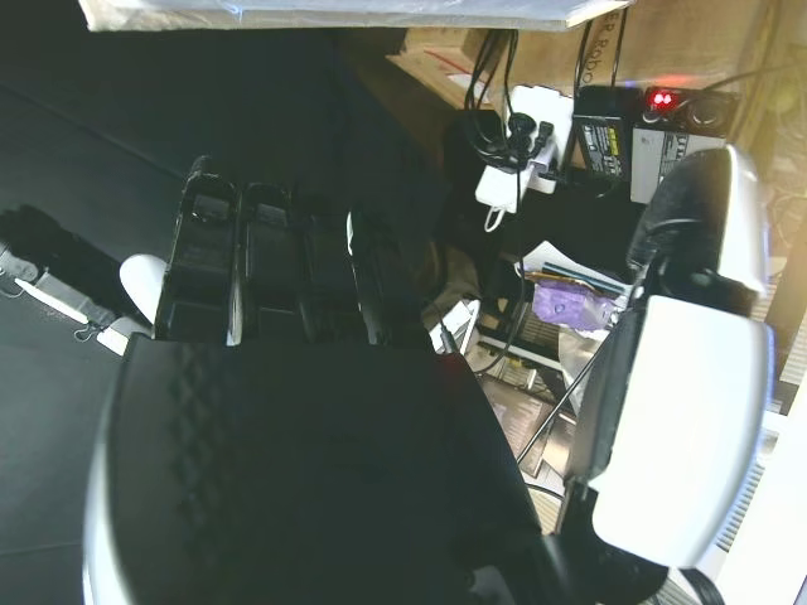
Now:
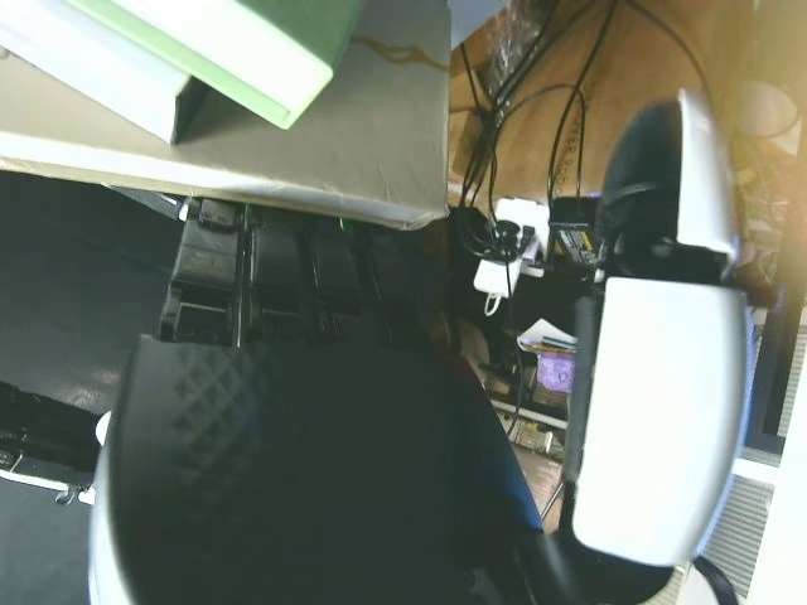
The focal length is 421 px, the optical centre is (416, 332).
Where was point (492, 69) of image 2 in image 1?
out of view
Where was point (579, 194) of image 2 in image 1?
[613, 82]
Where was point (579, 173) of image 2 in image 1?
[617, 56]
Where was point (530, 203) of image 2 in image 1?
[551, 93]
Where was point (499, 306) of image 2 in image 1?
[501, 223]
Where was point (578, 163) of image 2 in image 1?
[616, 44]
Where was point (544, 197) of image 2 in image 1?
[569, 85]
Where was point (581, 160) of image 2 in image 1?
[621, 41]
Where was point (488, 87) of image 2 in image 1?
out of view
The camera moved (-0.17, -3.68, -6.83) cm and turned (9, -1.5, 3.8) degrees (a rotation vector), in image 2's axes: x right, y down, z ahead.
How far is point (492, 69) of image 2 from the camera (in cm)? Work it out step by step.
Same point in image 1: out of view, so can't triangulate
Depth by eye: about 79.6 cm
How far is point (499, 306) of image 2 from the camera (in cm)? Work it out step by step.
Same point in image 1: (501, 223)
Lens distortion: small
Without the rotation = (501, 223) rotated by (-9, 1.5, -3.8) degrees = (505, 285)
Disparity in y = 285 - 306 = -21 px
Pixels from centre = 285 - 332 = -47 px
Depth = (focal length * move down - pixels from centre * move ahead) / disparity = (421 * (-3.68) - (-47) * (-6.83)) / (-21) = (-1549.28 - 321.01) / (-21) = -1870.29 / (-21) = 89.1 cm
